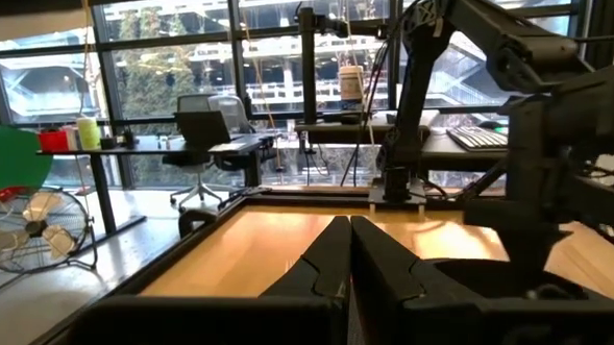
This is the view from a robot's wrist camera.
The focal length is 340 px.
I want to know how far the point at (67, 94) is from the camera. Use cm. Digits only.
381.3
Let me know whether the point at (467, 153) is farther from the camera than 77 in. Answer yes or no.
No
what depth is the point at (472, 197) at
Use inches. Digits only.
29.1
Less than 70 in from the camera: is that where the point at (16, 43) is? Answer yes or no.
No
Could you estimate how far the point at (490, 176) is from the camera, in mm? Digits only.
730
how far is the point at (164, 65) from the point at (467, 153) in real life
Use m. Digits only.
3.412
